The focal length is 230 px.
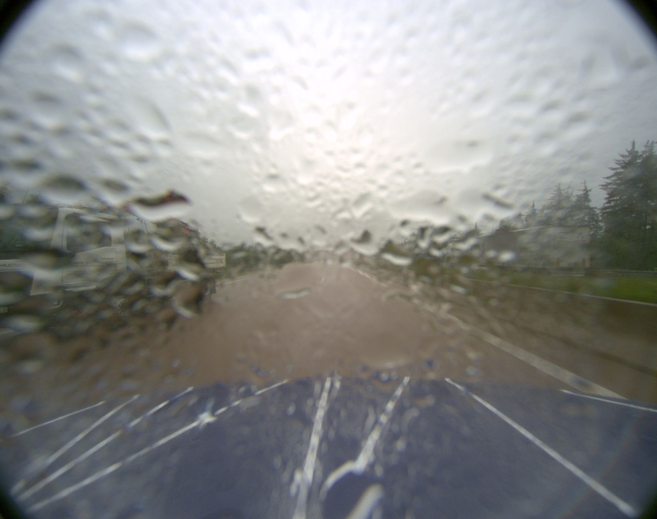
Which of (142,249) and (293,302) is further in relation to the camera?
(293,302)

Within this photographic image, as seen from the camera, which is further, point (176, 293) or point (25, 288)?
point (176, 293)

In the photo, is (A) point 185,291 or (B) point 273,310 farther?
(A) point 185,291

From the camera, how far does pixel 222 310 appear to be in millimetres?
8070

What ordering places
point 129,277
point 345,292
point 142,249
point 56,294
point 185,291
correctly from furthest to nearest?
1. point 345,292
2. point 185,291
3. point 142,249
4. point 129,277
5. point 56,294

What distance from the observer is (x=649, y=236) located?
1351 centimetres

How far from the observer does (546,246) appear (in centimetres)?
1686

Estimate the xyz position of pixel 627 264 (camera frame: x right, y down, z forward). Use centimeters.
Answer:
(1841, 15, 1427)

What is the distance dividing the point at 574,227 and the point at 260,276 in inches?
1023

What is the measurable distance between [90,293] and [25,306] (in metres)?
0.96

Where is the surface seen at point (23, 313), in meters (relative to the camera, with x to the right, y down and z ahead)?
(-6.37, 1.07, 4.80)

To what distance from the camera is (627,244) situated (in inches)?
564

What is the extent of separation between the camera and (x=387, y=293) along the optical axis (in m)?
10.4

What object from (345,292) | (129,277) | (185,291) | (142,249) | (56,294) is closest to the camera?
(56,294)

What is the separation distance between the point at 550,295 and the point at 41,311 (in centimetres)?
1043

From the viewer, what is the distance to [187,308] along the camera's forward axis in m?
8.74

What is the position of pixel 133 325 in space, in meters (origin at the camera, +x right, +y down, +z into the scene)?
(-5.16, 1.67, 6.07)

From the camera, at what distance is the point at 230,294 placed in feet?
38.8

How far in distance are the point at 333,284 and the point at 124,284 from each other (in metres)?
10.3

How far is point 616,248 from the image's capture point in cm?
1438

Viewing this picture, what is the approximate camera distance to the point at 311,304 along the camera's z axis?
8.63m

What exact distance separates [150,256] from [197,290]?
2.16m

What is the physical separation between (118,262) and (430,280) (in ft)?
33.2
